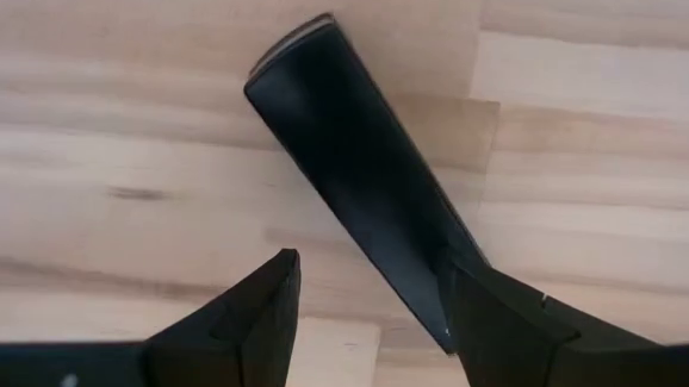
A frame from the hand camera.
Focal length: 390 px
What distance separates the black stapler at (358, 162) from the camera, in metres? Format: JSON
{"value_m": 0.109}
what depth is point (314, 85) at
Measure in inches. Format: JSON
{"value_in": 4.0}
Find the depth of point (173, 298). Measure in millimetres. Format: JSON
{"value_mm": 157}
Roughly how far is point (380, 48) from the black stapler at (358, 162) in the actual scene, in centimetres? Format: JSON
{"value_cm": 4.5}
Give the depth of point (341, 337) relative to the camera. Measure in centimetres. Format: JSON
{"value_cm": 16.5}
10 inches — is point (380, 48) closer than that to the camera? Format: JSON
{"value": true}
